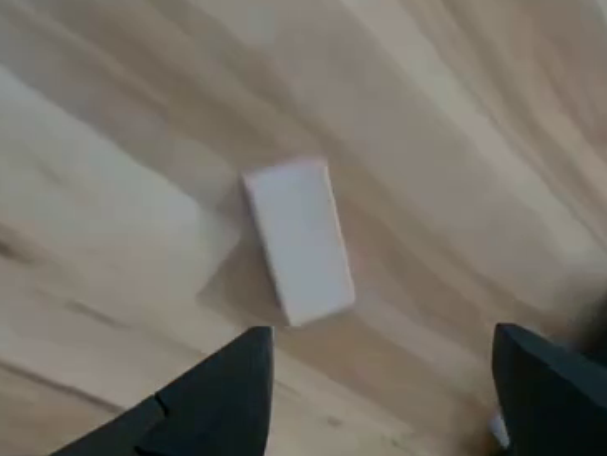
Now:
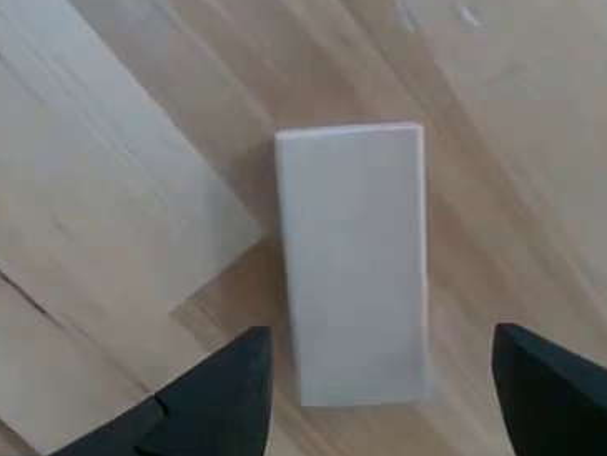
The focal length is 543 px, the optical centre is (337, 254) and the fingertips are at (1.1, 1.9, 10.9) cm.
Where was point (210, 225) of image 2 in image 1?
[206, 238]
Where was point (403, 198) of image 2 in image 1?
[325, 203]
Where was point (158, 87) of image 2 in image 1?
[160, 165]
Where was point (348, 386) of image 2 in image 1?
[315, 309]
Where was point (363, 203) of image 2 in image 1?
[303, 210]
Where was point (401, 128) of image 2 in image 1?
[313, 163]
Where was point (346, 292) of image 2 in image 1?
[304, 259]
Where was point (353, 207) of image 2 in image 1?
[298, 213]
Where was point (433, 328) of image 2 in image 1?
[348, 264]
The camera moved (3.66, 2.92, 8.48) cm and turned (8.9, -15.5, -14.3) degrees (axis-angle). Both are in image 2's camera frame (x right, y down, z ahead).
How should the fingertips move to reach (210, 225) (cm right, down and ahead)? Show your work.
In image 1: (206, 238)
Lens distortion: small
With the camera's turn undone = (206, 238) rotated by (-8.9, 15.5, 14.3) degrees = (351, 308)
Parallax in x = 351 − 210 = 141 px
Pixels from centre = 351 − 337 = 14 px
Depth = (focal length × move right − pixels from centre × move ahead) / parallax = (543 × 3.66 − 14 × 8.48) / 141 = (1987.38 − 118.72) / 141 = 1868.66 / 141 = 13.3 cm
Right of the camera = (x − centre x) × depth / focal length = (210 − 337) × 13.3 / 543 = -3.1 cm
Down from the camera = (y − centre y) × depth / focal length = (225 − 254) × 13.3 / 543 = -0.7 cm
From the fingertips = (right, down, depth) − fingertips = (-3.1, -0.7, 13.3) − (1.1, 1.9, 10.9) = (-4.2, -2.6, 2.4) cm
Would closing now pinch that exact spot? no
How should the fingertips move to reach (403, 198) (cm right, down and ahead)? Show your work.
In image 1: (325, 203)
Lens distortion: small
With the camera's turn undone = (325, 203) rotated by (-8.9, 15.5, 14.3) degrees = (476, 304)
Parallax in y = 304 − 198 = 106 px
Pixels from centre = 304 − 254 = 50 px
Depth = (focal length × move down − pixels from centre × move ahead) / parallax = (543 × 2.92 − 50 × 8.48) / 106 = (1585.56 − 424) / 106 = 1161.56 / 106 = 11.0 cm
Right of the camera = (x − centre x) × depth / focal length = (403 − 337) × 11.0 / 543 = 1.3 cm
Down from the camera = (y − centre y) × depth / focal length = (198 − 254) × 11.0 / 543 = -1.1 cm
From the fingertips = (right, down, depth) − fingertips = (1.3, -1.1, 11.0) − (1.1, 1.9, 10.9) = (0.2, -3.0, 0.1) cm
Would closing now pinch that exact spot? no
